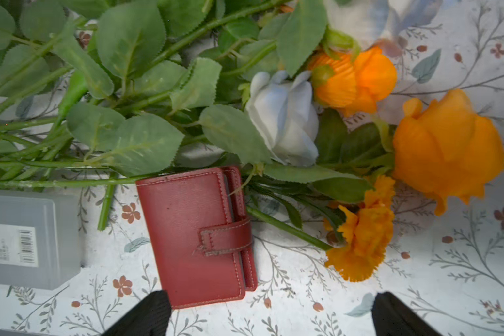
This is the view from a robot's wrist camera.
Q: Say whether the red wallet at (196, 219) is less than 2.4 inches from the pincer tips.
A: Nope.
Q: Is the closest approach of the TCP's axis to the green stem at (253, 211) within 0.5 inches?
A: Nope.
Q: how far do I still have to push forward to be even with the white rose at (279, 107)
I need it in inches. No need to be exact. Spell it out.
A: Three inches.
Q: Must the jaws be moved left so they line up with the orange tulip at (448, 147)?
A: Nope.
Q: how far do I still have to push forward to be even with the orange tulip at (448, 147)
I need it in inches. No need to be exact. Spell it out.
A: Three inches.
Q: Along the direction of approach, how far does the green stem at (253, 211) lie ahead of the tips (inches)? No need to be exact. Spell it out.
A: Four inches.
